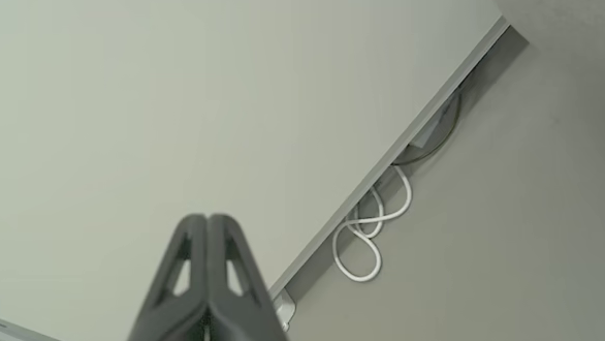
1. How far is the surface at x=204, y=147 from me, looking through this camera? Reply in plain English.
Relative to the camera, the surface at x=204, y=147 sits at a depth of 77.8 cm.
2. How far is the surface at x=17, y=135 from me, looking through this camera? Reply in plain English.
Relative to the camera, the surface at x=17, y=135 sits at a depth of 70.1 cm.
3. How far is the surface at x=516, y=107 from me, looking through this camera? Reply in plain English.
Relative to the camera, the surface at x=516, y=107 sits at a depth of 78.4 cm.
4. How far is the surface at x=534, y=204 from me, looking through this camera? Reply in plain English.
Relative to the camera, the surface at x=534, y=204 sits at a depth of 68.4 cm.
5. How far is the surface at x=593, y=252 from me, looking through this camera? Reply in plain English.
Relative to the camera, the surface at x=593, y=252 sits at a depth of 59.2 cm.
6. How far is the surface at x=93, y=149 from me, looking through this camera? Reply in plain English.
Relative to the camera, the surface at x=93, y=149 sits at a depth of 74.0 cm.
